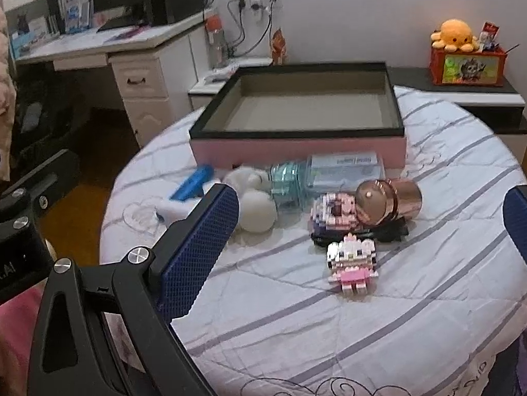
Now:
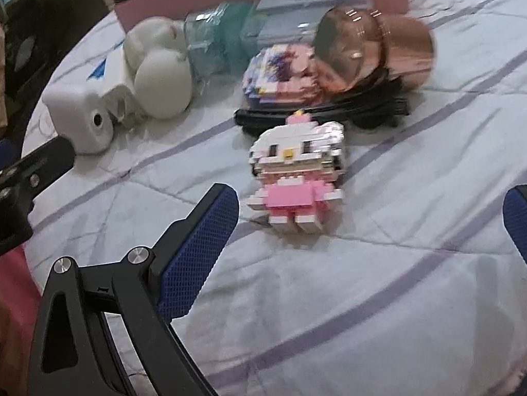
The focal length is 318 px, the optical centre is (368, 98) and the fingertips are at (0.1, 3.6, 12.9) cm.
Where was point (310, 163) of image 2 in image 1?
[361, 260]
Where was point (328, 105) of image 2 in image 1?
[364, 230]
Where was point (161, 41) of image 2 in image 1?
[253, 185]
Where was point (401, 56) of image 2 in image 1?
[404, 203]
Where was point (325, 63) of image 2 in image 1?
[361, 208]
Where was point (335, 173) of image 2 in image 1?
[373, 264]
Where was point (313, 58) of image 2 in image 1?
[353, 203]
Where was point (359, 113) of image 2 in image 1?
[381, 234]
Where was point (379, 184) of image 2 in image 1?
[394, 269]
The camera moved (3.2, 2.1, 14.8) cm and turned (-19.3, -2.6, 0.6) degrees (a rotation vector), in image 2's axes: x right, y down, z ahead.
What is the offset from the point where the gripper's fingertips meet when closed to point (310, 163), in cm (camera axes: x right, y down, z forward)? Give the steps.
Same point in image 1: (361, 260)
Lens distortion: large, but it has little effect on this depth
With the camera's turn undone = (361, 260) rotated by (19.3, 2.6, -0.6) degrees = (377, 141)
Shift in x = 377 - 310 = 67 px
Pixels from centre = 377 - 368 = 9 px
Depth = (focal length · move right - pixels from centre · move ahead) / shift = (318 · 3.2 - 9 · 14.8) / 67 = (1017.6 - 133.2) / 67 = 884.4 / 67 = 13.2 cm
Right of the camera = (x - centre x) · depth / focal length = (310 - 368) · 13.2 / 318 = -2.4 cm
Down from the camera = (y - centre y) · depth / focal length = (163 - 98) · 13.2 / 318 = 2.7 cm
From the fingertips = (right, down, depth) - fingertips = (-2.4, 2.7, 13.2) - (0.1, 3.6, 12.9) = (-2.5, -0.9, 0.3) cm
Between the fingers? maybe
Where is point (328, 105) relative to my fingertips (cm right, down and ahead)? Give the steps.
Same point in image 1: (364, 230)
Lens distortion: small
With the camera's turn undone = (364, 230) rotated by (19.3, 2.6, -0.6) degrees = (379, 116)
Shift in x = 379 - 328 = 51 px
Pixels from centre = 379 - 368 = 11 px
Depth = (focal length · move right - pixels from centre · move ahead) / shift = (318 · 3.2 - 11 · 14.8) / 51 = (1017.6 - 162.8) / 51 = 854.8 / 51 = 16.8 cm
Right of the camera = (x - centre x) · depth / focal length = (328 - 368) · 16.8 / 318 = -2.1 cm
Down from the camera = (y - centre y) · depth / focal length = (105 - 98) · 16.8 / 318 = 0.4 cm
From the fingertips = (right, down, depth) - fingertips = (-2.1, 0.4, 16.8) - (0.1, 3.6, 12.9) = (-2.2, -3.2, 3.9) cm
Between the fingers? no
